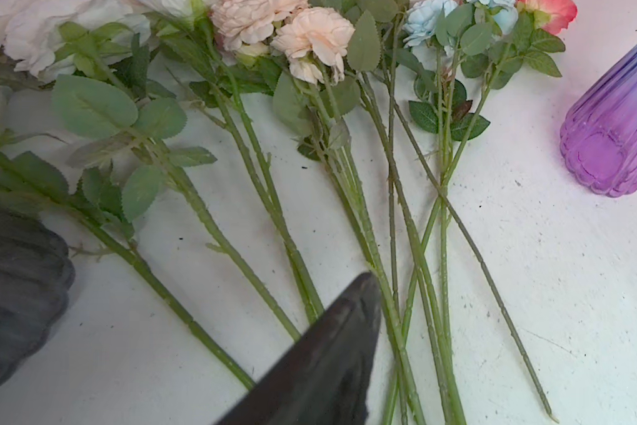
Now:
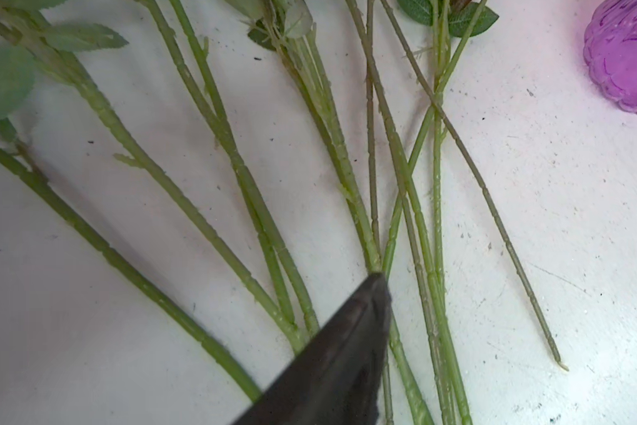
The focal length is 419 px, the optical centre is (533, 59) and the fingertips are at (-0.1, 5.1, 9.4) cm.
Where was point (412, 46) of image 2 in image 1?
[422, 150]
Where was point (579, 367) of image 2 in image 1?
[569, 421]
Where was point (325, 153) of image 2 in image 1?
[355, 239]
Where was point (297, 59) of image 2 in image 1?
[336, 165]
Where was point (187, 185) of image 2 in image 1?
[256, 267]
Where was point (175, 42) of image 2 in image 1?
[249, 157]
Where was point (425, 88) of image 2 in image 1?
[433, 183]
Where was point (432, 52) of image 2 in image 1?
[439, 154]
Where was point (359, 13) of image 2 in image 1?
[383, 127]
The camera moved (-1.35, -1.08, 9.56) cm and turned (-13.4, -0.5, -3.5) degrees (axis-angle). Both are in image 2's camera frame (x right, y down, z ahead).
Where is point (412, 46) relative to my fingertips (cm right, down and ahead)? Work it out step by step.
Match in image 1: (422, 150)
Lens distortion: small
Without the rotation = (422, 150) rotated by (13.4, 0.5, 3.5) degrees = (426, 44)
Shift in x = 426 - 412 = 14 px
Pixels from centre = 426 - 533 = -107 px
Depth = (focal length * move right - pixels from centre * move ahead) / shift = (419 * (-1.35) - (-107) * 9.56) / 14 = (-565.65 - (-1022.92)) / 14 = 457.27 / 14 = 32.7 cm
Right of the camera = (x - centre x) * depth / focal length = (412 - 533) * 32.7 / 419 = -9.4 cm
Down from the camera = (y - centre y) * depth / focal length = (46 - 59) * 32.7 / 419 = -1.0 cm
Offset = (right, down, depth) - fingertips = (-9.4, -1.0, 32.7) - (-0.1, 5.1, 9.4) = (-9.3, -6.1, 23.3) cm
Between the fingers? no
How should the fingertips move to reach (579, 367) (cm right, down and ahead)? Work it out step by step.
Match in image 1: (569, 421)
Lens distortion: small
Without the rotation = (569, 421) rotated by (13.4, 0.5, 3.5) degrees = (551, 278)
Shift in y = 278 - 367 = -89 px
Pixels from centre = 278 - 59 = 219 px
Depth = (focal length * move down - pixels from centre * move ahead) / shift = (419 * (-1.08) - 219 * 9.56) / (-89) = (-452.52 - 2093.64) / (-89) = -2546.16 / (-89) = 28.6 cm
Right of the camera ≈ 3.1 cm
Down from the camera ≈ 19.7 cm
Offset = (right, down, depth) - fingertips = (3.1, 19.7, 28.6) - (-0.1, 5.1, 9.4) = (3.2, 14.6, 19.2) cm
Between the fingers? no
